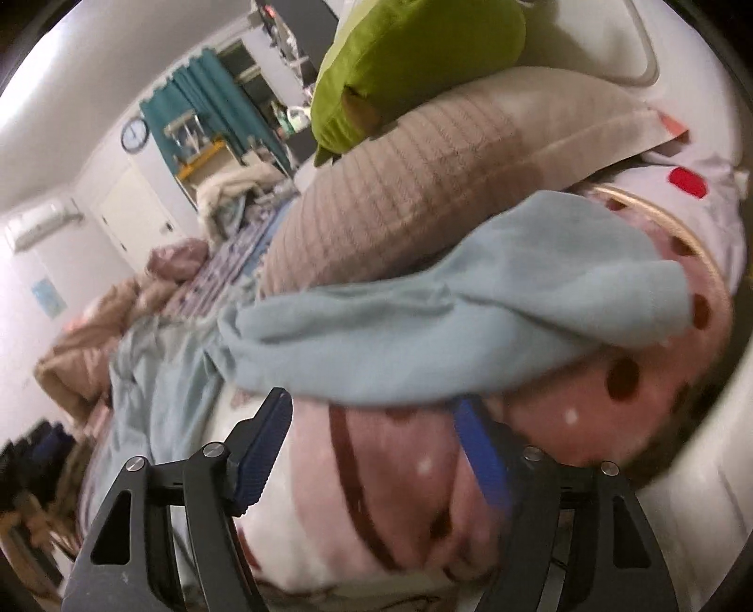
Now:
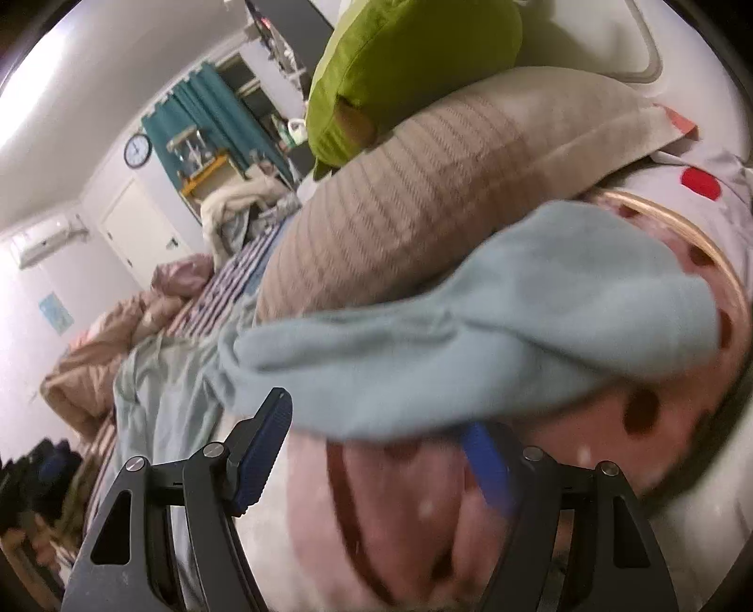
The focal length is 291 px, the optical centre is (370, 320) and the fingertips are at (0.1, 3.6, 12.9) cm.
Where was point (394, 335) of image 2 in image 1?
[395, 307]
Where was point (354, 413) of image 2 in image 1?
[356, 379]
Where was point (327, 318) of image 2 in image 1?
[331, 292]
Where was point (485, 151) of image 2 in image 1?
[484, 143]
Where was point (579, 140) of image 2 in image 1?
[573, 138]
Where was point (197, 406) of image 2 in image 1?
[196, 380]
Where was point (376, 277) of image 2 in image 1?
[378, 255]
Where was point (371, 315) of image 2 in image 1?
[372, 289]
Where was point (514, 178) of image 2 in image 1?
[509, 170]
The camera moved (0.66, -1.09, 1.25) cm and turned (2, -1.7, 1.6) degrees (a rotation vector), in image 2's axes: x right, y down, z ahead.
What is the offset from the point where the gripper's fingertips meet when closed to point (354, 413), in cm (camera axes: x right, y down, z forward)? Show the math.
Match in image 1: (356, 379)
Lens distortion: too large to triangulate
Estimated depth ≈ 14.2 cm
Right of the camera ≈ -0.8 cm
Down from the camera ≈ 4.7 cm
From the fingertips = (right, down, depth) - fingertips = (-0.8, 4.7, 14.2) - (0.1, 3.6, 12.9) = (-0.9, 1.1, 1.3) cm
Between the fingers? maybe
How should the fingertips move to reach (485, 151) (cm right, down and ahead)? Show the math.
Match in image 1: (484, 143)
Lens distortion: too large to triangulate
Estimated depth ≈ 15.5 cm
Right of the camera ≈ 7.5 cm
Down from the camera ≈ -11.0 cm
From the fingertips = (right, down, depth) - fingertips = (7.5, -11.0, 15.5) - (0.1, 3.6, 12.9) = (7.4, -14.6, 2.6) cm
Between the fingers? no
